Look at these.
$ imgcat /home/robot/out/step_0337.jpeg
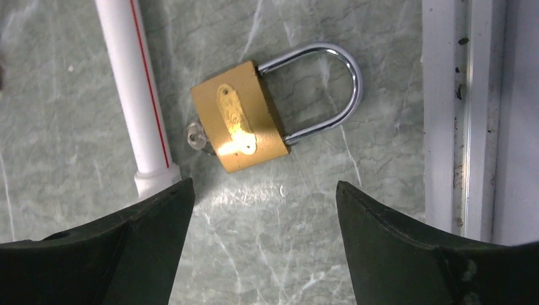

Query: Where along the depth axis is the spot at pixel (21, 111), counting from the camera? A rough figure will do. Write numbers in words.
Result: twenty-six centimetres
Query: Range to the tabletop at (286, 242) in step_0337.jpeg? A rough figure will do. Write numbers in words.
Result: twenty-two centimetres
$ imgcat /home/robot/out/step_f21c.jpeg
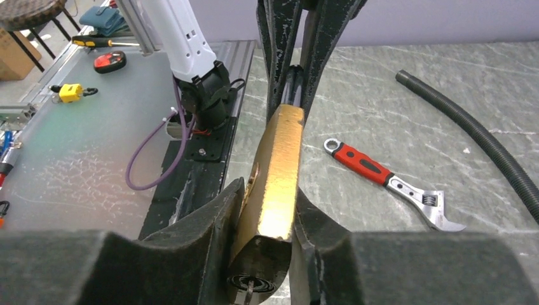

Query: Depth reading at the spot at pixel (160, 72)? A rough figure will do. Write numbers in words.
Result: seventy-one centimetres
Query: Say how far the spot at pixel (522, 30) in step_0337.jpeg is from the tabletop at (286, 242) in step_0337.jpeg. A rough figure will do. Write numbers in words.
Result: twenty-one centimetres
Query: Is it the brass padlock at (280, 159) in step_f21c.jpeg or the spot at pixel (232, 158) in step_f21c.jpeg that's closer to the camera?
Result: the brass padlock at (280, 159) in step_f21c.jpeg
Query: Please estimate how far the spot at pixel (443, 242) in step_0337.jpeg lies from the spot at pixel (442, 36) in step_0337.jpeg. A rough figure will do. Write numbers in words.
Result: fourteen centimetres
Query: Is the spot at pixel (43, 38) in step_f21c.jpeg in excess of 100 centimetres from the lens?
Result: yes
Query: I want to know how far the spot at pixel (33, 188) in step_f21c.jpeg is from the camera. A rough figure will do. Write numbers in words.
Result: fifty-three centimetres
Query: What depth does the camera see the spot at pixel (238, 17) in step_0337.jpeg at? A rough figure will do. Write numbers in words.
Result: eighteen centimetres
